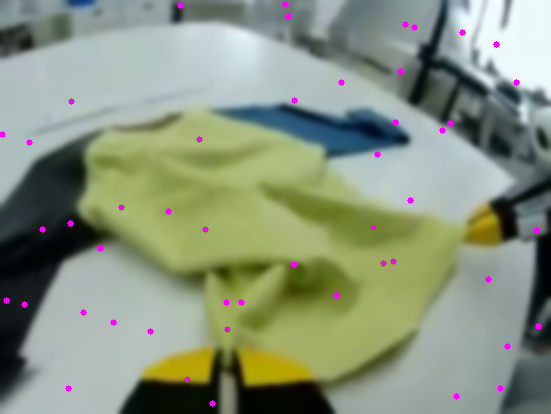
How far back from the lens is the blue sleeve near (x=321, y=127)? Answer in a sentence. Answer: It's 44.6 cm away.
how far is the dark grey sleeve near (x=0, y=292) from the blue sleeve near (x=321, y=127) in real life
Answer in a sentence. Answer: They're about 43.5 cm apart.
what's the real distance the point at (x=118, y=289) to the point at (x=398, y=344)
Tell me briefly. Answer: About 21.2 cm apart.
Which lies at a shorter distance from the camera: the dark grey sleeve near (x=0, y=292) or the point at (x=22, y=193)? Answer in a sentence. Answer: It looks like the dark grey sleeve near (x=0, y=292) is nearer.
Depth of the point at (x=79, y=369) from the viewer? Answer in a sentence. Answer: It's roughly 14.3 cm from the lens.
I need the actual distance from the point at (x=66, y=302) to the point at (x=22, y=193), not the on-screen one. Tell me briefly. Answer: About 13.8 cm apart.
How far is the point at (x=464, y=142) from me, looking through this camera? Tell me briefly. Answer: Somewhere near 59.7 cm.
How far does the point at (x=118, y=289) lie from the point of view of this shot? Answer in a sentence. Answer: I'd say 19.3 cm.
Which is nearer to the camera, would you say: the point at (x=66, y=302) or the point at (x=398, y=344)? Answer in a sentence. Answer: The point at (x=66, y=302) is closer.
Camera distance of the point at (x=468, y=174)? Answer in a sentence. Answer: It's 47.3 cm away.
